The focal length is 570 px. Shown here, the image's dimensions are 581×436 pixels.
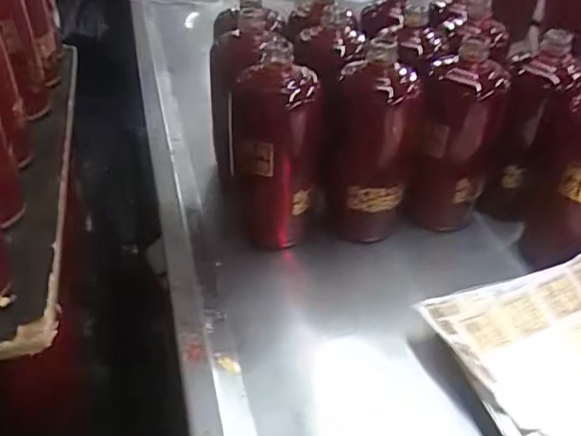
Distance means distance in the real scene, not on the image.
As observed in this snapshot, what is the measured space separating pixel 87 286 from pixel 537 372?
1.758ft

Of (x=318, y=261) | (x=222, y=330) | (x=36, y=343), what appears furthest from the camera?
(x=318, y=261)

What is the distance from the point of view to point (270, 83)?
0.49m

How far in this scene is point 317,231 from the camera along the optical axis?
609 mm

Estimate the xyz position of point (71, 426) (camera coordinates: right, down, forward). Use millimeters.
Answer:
(-212, 202, 552)

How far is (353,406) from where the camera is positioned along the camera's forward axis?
16.46 inches

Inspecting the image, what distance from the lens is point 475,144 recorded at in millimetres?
576

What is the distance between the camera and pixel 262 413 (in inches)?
16.32

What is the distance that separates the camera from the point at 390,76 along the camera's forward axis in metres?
0.51

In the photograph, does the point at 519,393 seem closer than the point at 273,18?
Yes

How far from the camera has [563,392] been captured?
432 millimetres

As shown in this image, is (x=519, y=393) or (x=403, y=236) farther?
(x=403, y=236)

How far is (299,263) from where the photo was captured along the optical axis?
1.807 feet

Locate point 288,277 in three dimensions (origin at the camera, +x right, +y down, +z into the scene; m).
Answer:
(-0.002, 0.055, 0.532)

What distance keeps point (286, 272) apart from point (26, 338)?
0.743 feet

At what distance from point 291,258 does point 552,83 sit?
1.006ft

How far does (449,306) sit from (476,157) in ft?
0.61

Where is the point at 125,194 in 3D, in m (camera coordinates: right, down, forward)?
(-0.322, -0.045, 1.114)

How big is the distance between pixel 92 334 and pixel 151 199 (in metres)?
0.48

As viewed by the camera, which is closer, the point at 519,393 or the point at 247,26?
the point at 519,393

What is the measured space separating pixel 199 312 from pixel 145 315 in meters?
0.28

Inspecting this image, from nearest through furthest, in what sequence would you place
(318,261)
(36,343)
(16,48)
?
(36,343), (318,261), (16,48)

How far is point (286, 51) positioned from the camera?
0.48m
